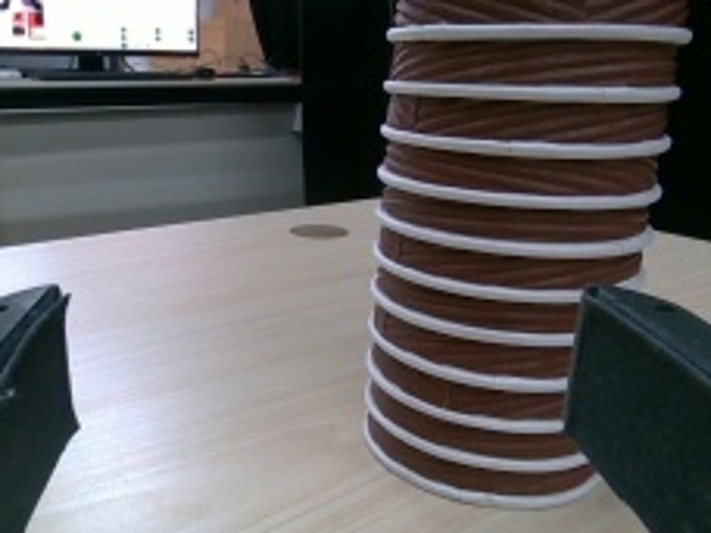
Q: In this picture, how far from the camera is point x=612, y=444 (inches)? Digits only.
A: 3.8
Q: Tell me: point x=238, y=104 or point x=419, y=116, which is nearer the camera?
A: point x=419, y=116
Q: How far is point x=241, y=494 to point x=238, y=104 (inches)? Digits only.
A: 63.0
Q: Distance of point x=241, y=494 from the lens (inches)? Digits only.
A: 8.6
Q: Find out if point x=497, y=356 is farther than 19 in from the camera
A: no
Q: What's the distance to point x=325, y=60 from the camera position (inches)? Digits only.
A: 64.3
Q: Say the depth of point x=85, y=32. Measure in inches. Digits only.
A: 69.0
